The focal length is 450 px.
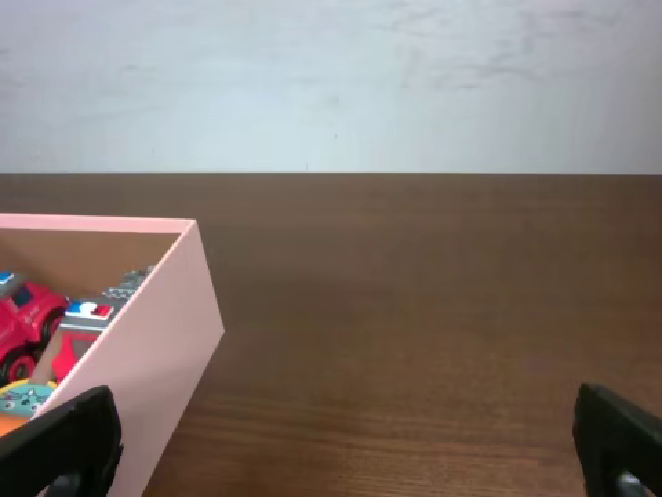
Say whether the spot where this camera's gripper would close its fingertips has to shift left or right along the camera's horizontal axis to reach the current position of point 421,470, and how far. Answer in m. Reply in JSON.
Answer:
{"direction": "right", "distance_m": 0.052}

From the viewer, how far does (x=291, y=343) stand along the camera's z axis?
1.151 feet

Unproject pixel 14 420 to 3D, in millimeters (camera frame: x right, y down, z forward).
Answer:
(-168, 91, 237)

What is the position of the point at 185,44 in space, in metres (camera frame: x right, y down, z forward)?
(-0.183, -0.256, 0.561)

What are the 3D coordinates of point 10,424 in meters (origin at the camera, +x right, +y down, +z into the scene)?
(-0.166, 0.091, 0.232)

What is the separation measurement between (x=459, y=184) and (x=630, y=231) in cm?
19.7

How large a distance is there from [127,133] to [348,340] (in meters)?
0.474

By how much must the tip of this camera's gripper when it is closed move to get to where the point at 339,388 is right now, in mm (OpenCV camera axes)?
(6, 63, 217)

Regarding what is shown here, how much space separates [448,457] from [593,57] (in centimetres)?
48.8

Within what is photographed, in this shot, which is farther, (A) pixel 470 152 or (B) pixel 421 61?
(A) pixel 470 152

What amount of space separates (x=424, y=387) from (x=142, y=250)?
22.4 centimetres

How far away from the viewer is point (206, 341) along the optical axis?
13.18 inches

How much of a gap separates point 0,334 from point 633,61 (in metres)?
0.670

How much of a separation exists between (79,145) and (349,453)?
0.601m

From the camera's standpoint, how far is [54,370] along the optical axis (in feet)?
1.036

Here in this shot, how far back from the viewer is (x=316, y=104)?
0.584 m

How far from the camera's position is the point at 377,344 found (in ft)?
1.133

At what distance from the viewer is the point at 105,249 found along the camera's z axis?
1.093 feet

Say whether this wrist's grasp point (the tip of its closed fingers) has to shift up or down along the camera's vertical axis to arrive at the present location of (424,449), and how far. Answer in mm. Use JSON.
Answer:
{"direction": "down", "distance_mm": 87}

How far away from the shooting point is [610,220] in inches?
18.94

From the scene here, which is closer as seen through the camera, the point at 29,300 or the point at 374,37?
the point at 29,300

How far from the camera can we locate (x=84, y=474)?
3.43 inches

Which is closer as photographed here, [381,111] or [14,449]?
[14,449]

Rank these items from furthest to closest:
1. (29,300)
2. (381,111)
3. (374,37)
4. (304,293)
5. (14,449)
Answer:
(381,111), (374,37), (304,293), (29,300), (14,449)

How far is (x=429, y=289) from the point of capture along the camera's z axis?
398 mm

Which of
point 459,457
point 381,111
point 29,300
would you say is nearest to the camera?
point 459,457

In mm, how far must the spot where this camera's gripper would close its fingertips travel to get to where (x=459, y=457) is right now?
205
